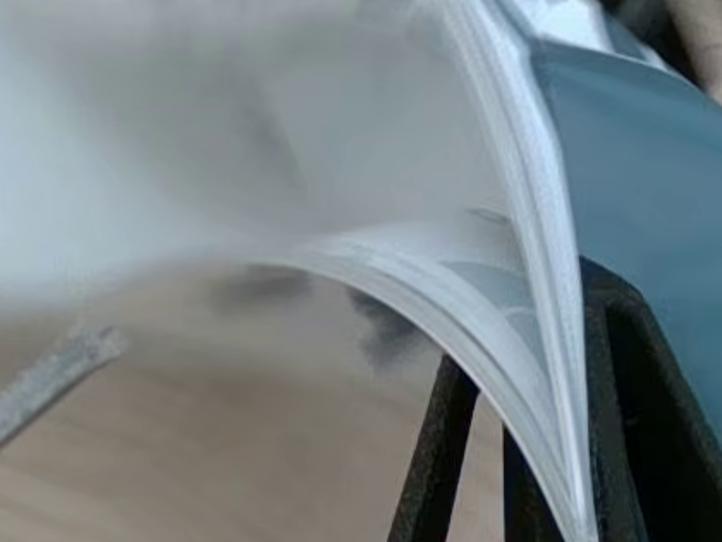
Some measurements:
Query: Quick one: depth of the point at (370, 432)? Reply in plain English.
Result: About 36.9 centimetres from the camera.
Query: Can you tell how far the tube at (26, 401) is from the camera? Reply in plain English.
Result: Its depth is about 37.9 centimetres.
Query: How much distance separates the camera from the point at (358, 479)? Reply in plain English.
Result: About 35.8 centimetres.
Query: Depth reading at the point at (36, 424)? Reply in plain English.
Result: It's roughly 37.5 centimetres from the lens.
Query: From the camera, how far is the point at (348, 494)? Reply in plain English.
Result: 35.4 centimetres or so.
